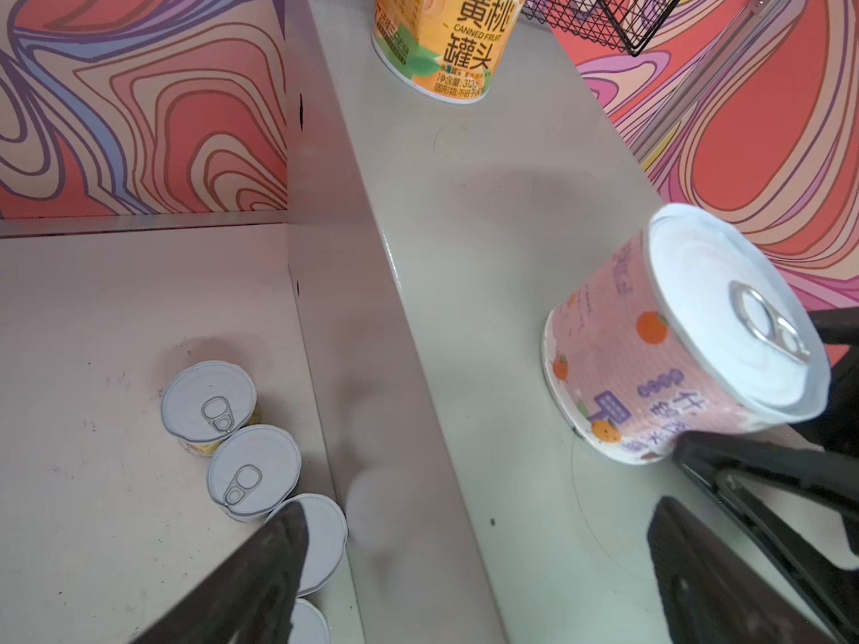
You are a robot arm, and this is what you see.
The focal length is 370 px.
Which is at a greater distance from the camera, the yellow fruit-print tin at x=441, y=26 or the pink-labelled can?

the yellow fruit-print tin

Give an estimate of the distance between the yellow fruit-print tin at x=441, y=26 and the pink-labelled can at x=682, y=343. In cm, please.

17.8 cm

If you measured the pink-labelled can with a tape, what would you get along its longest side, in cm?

9.2 cm

